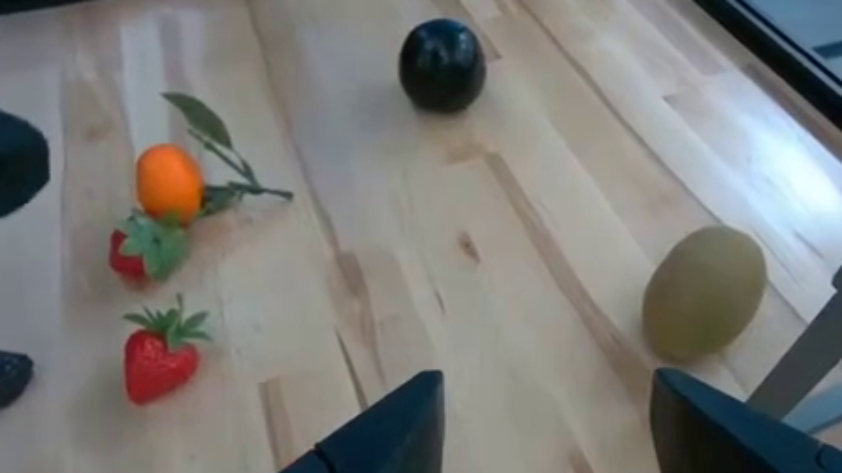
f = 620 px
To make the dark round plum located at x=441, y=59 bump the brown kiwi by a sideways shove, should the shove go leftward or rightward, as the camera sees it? Rightward
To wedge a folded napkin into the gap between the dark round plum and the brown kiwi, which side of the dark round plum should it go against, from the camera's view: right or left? Right
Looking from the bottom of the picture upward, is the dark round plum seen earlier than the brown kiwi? No
